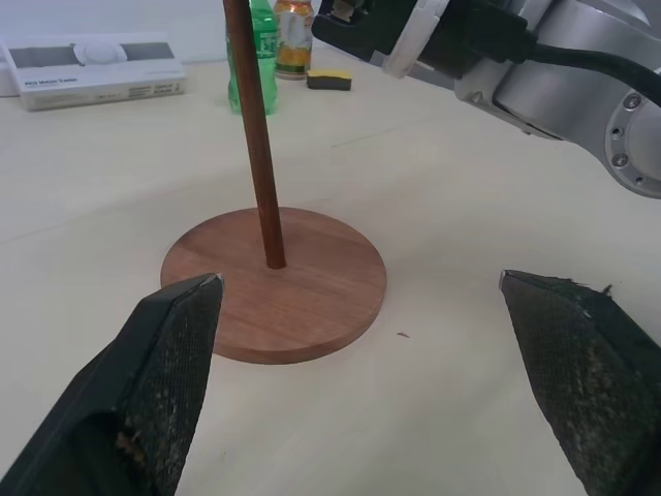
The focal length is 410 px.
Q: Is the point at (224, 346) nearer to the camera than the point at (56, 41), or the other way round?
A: point at (224, 346)
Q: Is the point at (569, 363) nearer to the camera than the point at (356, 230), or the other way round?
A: point at (569, 363)
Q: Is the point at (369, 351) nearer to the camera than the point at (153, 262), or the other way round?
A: point at (369, 351)
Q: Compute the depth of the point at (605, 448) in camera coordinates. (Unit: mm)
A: 66
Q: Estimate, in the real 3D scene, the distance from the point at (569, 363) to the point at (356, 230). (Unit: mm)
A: 239
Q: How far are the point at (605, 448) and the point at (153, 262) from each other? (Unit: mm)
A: 261
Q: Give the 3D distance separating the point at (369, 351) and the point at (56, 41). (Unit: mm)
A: 523
